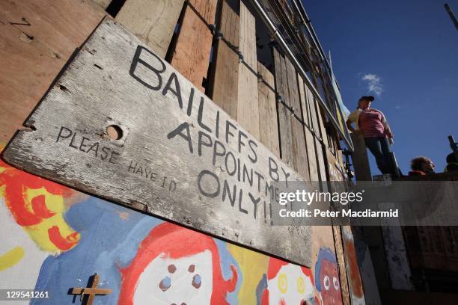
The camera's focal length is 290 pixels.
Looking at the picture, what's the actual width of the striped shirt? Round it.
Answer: 47 centimetres
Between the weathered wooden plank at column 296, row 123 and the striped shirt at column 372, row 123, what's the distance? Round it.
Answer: 236 centimetres
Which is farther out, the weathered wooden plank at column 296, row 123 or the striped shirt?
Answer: the striped shirt
